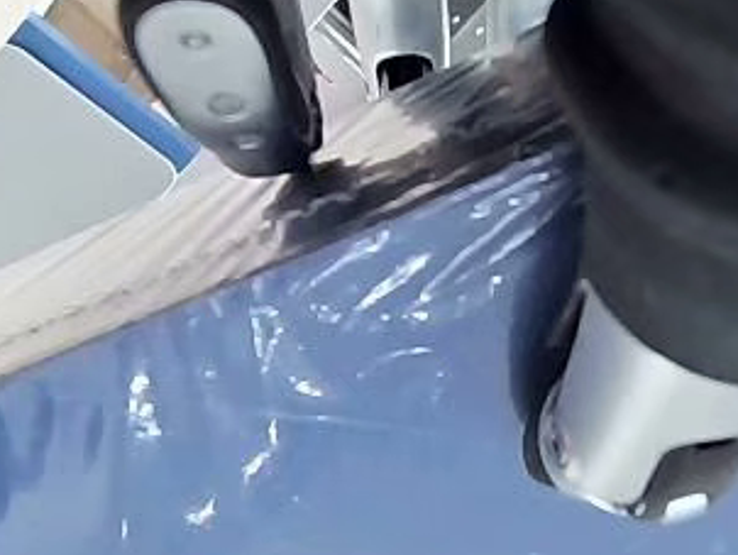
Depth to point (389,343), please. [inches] Approximately 3.7 inches.
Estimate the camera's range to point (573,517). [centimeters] Point (573,517) sits about 10.3 centimeters away.
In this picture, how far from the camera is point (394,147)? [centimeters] It's 11.0 centimeters away.
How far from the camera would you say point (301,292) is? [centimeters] Close to 9.4 centimeters.
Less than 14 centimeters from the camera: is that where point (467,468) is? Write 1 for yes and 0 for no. 1
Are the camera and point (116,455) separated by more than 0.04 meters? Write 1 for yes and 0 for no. 1
